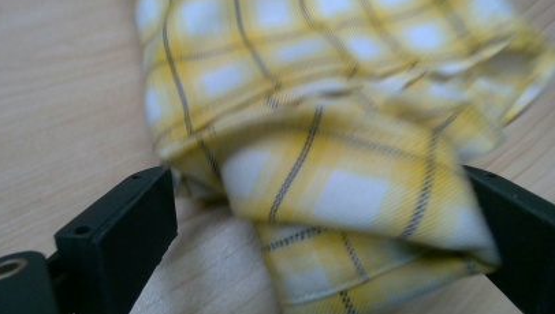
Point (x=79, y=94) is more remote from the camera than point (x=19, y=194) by 2.2 cm.
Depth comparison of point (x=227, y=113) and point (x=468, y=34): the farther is point (x=468, y=34).
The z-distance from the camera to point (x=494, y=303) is 10.1 cm.
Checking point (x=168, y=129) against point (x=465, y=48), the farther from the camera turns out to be point (x=465, y=48).
